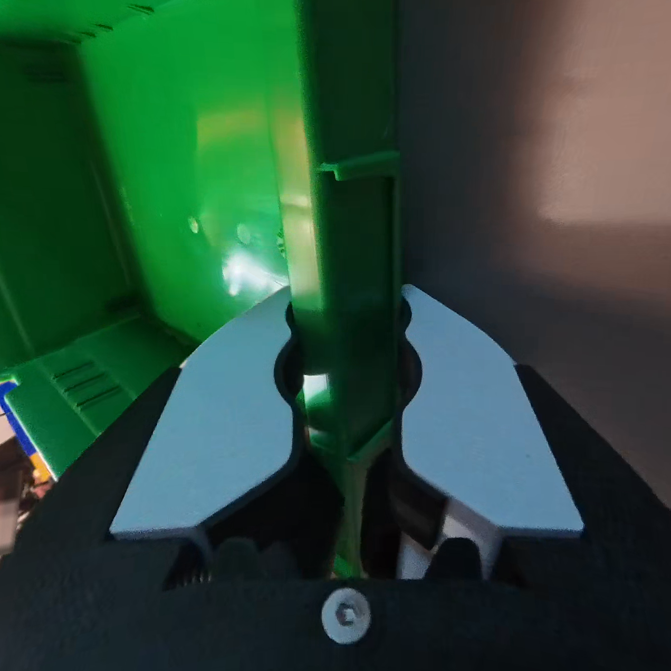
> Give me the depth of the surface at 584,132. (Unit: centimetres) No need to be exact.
Around 9 centimetres.
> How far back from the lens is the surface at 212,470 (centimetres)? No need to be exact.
Somewhere near 7 centimetres.
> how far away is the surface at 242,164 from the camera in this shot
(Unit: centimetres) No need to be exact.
Estimated at 17 centimetres.
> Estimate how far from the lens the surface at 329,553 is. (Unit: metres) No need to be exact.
0.12 metres, roughly.
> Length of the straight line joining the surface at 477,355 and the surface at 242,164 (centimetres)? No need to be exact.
Best guess: 13 centimetres.
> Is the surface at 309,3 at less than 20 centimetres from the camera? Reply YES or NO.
YES.
